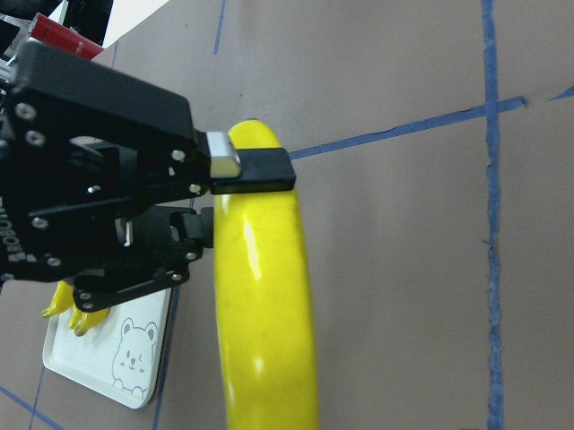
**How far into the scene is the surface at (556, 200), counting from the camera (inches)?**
About 11.3 in.

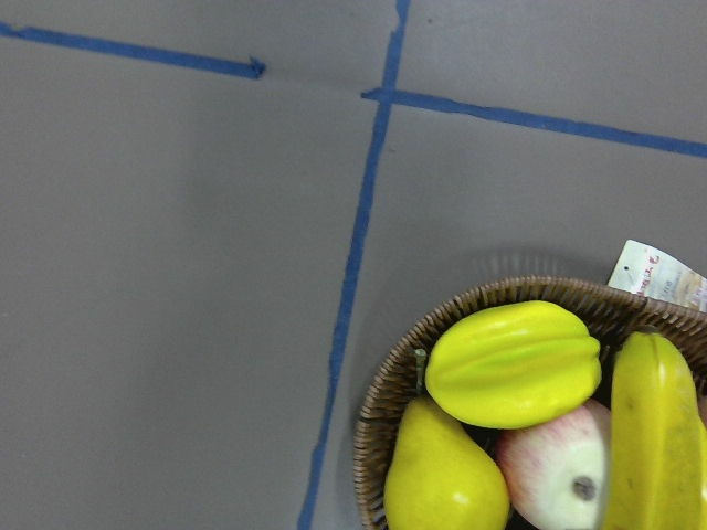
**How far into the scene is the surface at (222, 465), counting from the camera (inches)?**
About 14.0 in.

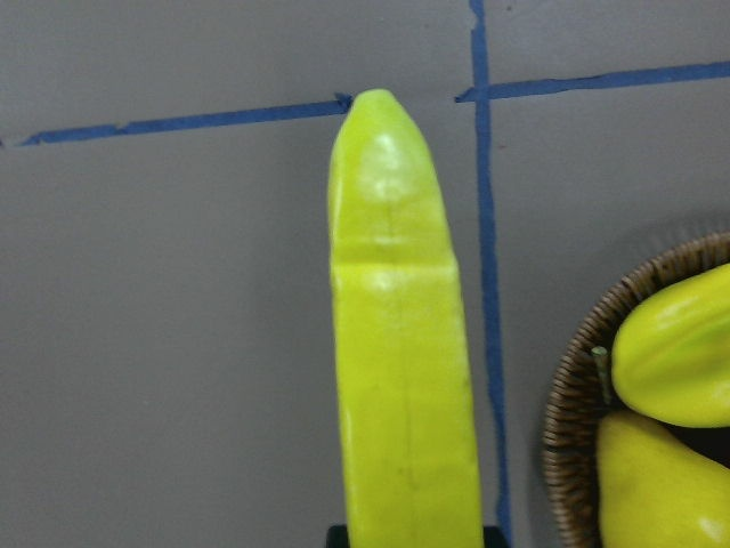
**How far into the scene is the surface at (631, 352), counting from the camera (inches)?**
About 10.0 in.

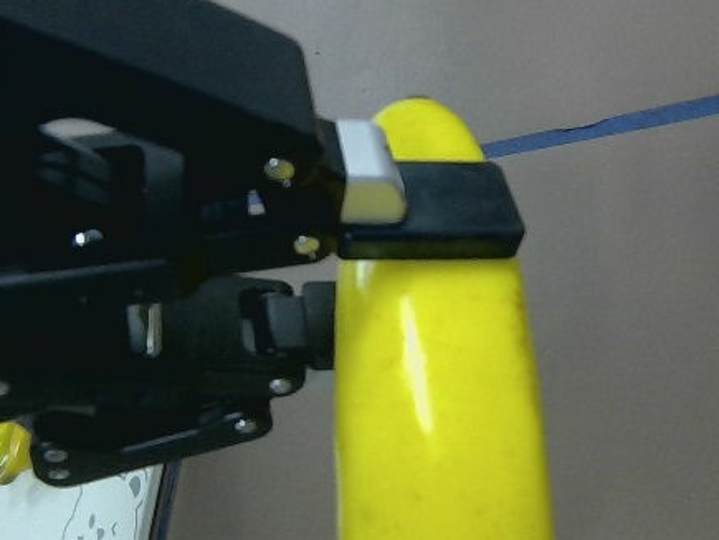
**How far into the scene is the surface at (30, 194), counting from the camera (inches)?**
About 5.3 in.

